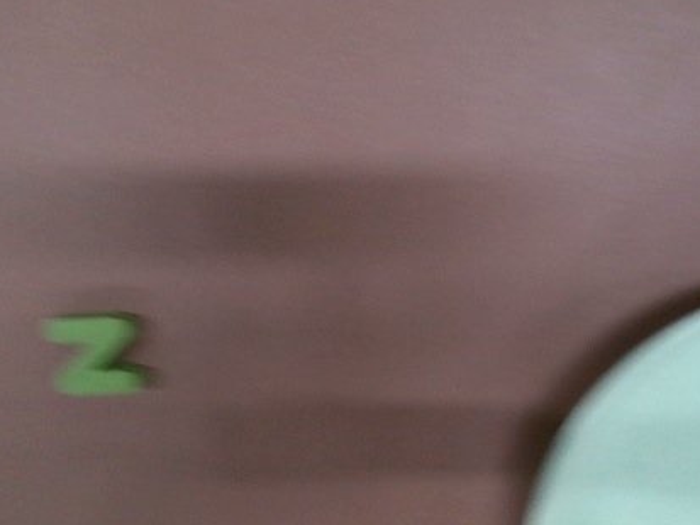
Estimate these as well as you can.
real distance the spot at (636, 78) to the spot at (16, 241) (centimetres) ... 22.6
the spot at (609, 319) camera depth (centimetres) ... 22.3
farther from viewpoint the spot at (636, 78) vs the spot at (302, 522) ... spot at (302, 522)
